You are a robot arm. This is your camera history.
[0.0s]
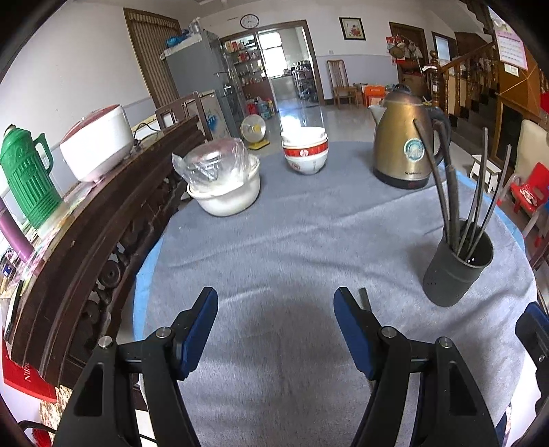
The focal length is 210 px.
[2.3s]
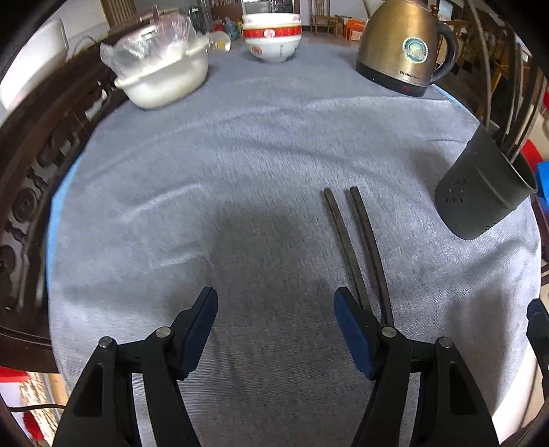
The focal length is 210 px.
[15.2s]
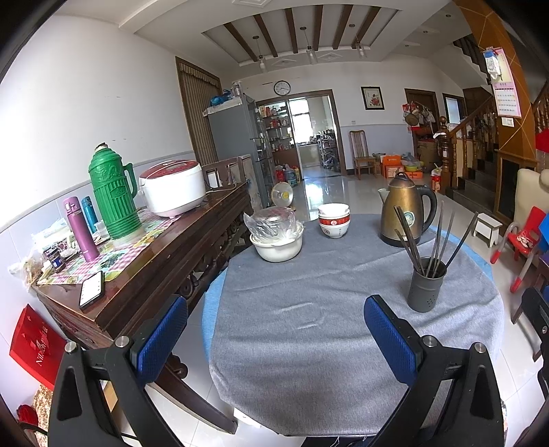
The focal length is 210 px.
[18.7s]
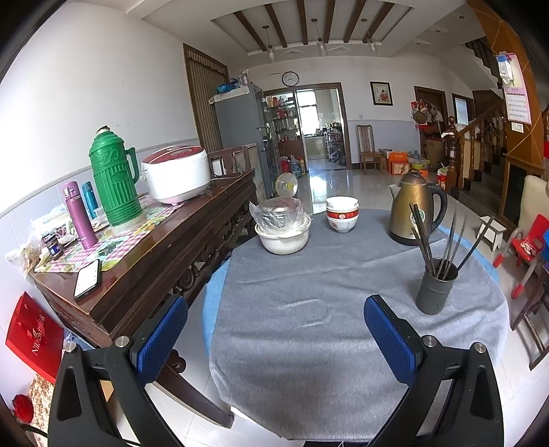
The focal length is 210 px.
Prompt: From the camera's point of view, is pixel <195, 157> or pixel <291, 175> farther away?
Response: Pixel <291, 175>

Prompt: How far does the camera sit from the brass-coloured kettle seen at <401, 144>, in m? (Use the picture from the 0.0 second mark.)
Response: ~0.351m

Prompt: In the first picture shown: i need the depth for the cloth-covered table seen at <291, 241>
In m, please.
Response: ~0.380m

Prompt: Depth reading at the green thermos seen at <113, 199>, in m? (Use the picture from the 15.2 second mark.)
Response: ~0.491m

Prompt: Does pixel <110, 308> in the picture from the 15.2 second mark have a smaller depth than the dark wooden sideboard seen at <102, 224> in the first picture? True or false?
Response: True

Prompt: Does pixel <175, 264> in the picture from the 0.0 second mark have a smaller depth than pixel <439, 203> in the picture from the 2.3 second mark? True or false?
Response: False

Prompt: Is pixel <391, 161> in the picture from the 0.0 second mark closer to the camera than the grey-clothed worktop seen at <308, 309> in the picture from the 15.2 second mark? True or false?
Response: True

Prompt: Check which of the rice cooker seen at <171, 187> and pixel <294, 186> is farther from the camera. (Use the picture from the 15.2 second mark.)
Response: Pixel <294, 186>

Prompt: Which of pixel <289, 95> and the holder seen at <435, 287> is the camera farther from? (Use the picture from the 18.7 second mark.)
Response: Pixel <289, 95>

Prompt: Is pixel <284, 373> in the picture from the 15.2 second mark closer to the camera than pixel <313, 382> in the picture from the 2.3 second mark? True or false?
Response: False

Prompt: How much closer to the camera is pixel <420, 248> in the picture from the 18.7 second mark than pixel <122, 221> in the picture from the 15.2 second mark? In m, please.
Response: 0.191m

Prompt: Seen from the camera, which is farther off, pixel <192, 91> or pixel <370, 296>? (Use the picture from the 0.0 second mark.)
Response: Pixel <192, 91>

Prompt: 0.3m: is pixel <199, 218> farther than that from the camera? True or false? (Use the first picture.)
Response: True

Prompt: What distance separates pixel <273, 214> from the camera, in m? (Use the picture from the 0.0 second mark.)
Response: ~0.446m

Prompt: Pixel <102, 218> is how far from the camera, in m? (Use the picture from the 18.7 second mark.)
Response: ~0.687m

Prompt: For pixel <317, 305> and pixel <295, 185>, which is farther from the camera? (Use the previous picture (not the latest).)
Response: Pixel <295, 185>

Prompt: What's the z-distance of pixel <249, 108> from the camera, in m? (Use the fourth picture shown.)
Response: ~2.578m

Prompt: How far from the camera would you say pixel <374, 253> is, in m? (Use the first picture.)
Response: ~0.315m

